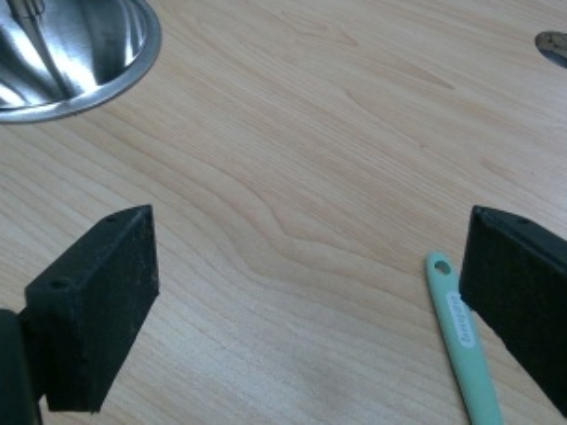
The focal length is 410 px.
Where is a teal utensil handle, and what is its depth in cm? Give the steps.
Position in the image: (456, 321)
Edges: (447, 344), (475, 335)
Span in pixels = sqrt((475 - 447)**2 + (344 - 335)**2) = 29 px
Actual span ~ 1.3 cm
Depth = focal length * actual span / span in pixels = 410 * 1.3 / 29 = 18.4 cm
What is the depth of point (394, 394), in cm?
16.0
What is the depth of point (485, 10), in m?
0.329
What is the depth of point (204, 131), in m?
0.226
